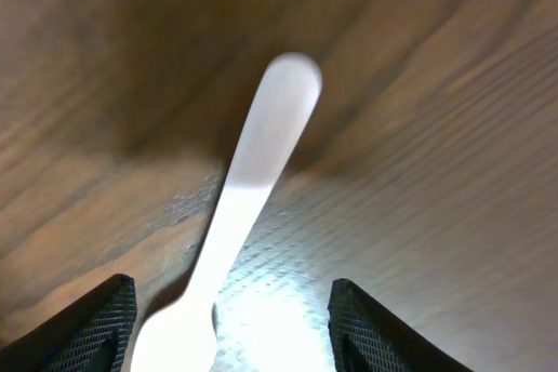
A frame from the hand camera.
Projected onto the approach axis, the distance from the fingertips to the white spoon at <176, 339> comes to 42 millimeters.
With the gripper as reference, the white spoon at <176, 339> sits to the left.
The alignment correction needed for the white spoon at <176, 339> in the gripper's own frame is 24 millimeters to the left and 62 millimeters down.
